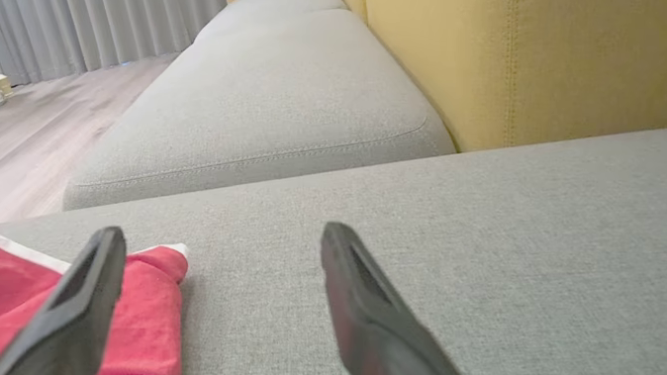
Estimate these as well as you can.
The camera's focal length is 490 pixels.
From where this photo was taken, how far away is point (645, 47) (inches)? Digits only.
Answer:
21.4
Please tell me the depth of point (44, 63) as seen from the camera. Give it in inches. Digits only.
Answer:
140.6
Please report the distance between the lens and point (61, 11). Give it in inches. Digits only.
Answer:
134.8
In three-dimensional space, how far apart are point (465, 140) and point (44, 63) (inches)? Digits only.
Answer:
154.9
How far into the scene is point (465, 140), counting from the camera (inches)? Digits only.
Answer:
26.6
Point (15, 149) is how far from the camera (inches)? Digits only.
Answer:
79.6
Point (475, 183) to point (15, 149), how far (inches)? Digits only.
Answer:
89.2
